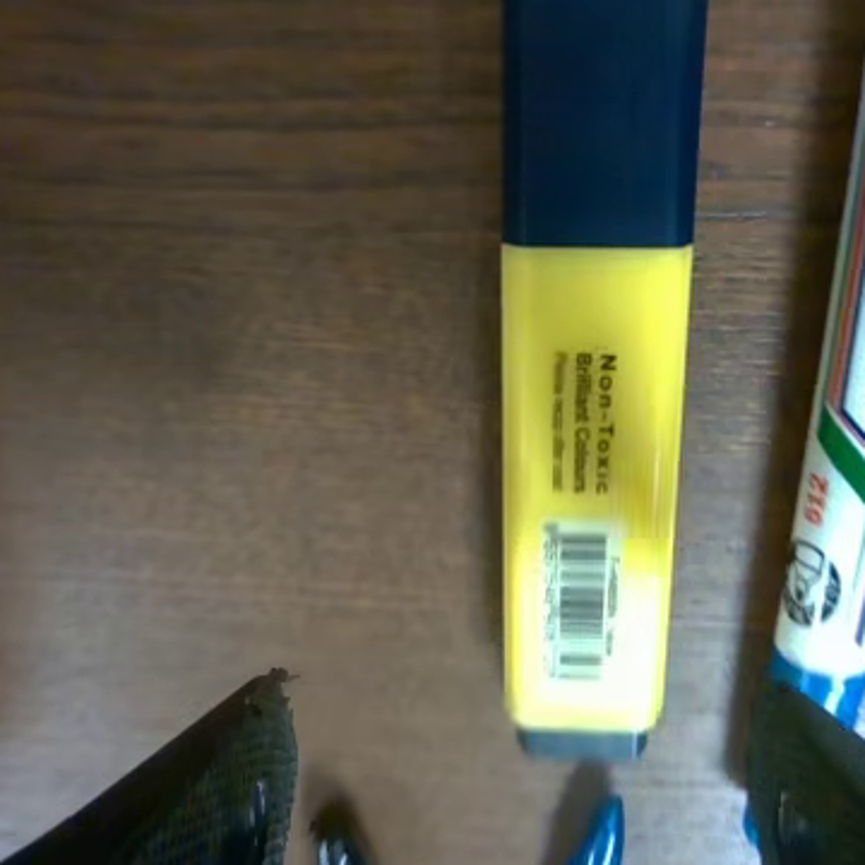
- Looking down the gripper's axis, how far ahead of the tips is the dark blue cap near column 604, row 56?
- Approx. 3.0 cm.
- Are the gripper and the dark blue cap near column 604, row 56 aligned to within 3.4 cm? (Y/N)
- N.
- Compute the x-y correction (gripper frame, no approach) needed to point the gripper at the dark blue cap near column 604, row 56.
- 0.9 cm right, 7.3 cm up.
